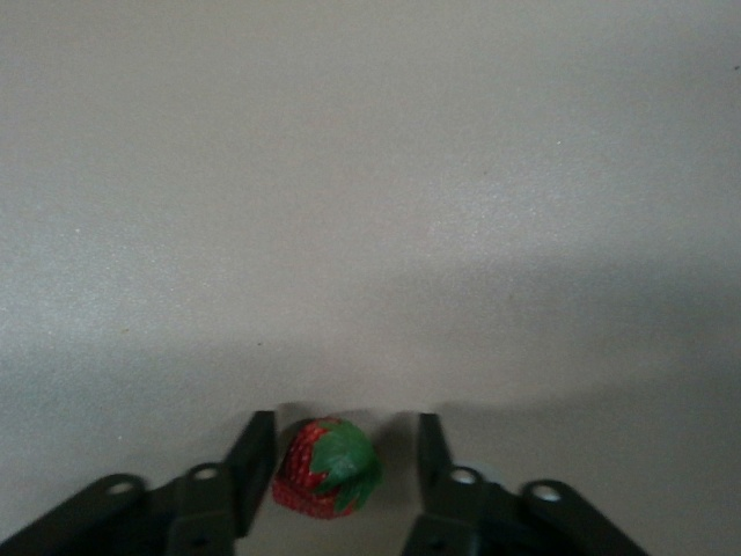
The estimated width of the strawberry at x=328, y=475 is 3 centimetres.
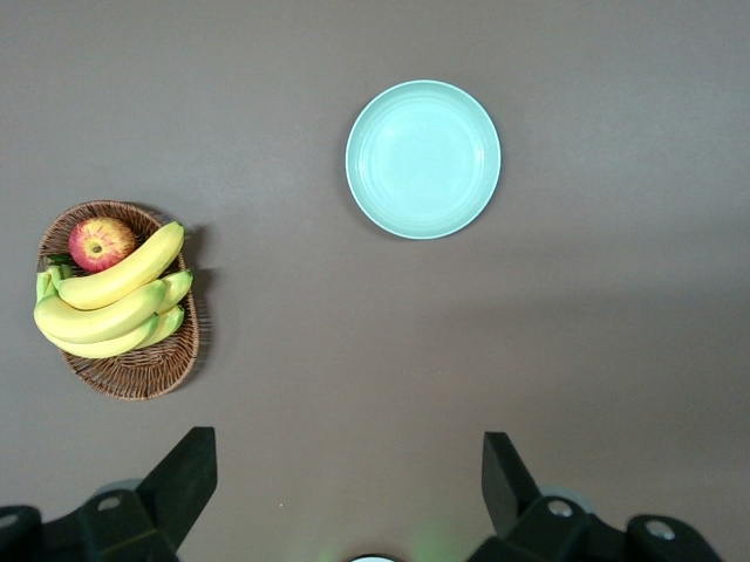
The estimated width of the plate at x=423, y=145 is 20 centimetres.
